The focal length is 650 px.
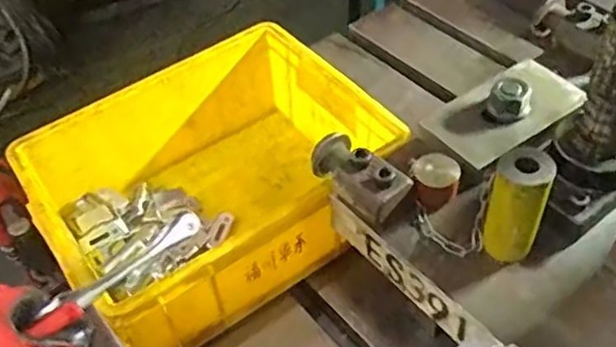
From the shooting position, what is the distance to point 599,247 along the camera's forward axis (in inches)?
21.26

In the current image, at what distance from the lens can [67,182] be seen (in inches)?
29.26

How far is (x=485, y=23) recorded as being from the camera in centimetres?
96.6

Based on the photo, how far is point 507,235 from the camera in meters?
0.509

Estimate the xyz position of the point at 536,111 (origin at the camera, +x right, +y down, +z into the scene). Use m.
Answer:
(0.216, -0.058, 0.617)

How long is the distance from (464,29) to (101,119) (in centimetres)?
55.4

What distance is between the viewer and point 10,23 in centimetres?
257.1

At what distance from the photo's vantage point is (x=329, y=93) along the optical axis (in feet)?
2.388

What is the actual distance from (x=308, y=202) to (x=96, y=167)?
29.0cm

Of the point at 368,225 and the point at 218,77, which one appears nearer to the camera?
the point at 368,225

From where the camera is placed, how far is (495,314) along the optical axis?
0.498 meters

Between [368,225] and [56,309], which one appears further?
[368,225]

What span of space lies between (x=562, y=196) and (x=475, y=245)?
0.081 m

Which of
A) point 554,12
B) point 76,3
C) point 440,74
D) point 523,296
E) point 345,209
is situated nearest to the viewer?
point 523,296

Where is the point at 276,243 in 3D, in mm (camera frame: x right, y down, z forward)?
(-30, 67, 623)

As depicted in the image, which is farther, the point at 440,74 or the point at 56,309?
the point at 440,74

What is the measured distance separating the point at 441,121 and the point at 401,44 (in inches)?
14.74

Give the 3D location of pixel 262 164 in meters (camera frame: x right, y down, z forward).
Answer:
(-0.058, -0.011, 0.819)

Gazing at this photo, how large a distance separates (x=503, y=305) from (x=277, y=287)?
24.5cm

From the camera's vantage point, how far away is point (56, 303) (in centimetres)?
47.6

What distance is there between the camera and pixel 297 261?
26.09 inches

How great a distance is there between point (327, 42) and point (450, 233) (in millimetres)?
463

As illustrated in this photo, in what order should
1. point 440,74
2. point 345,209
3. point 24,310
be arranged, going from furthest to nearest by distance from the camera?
point 440,74 > point 345,209 > point 24,310
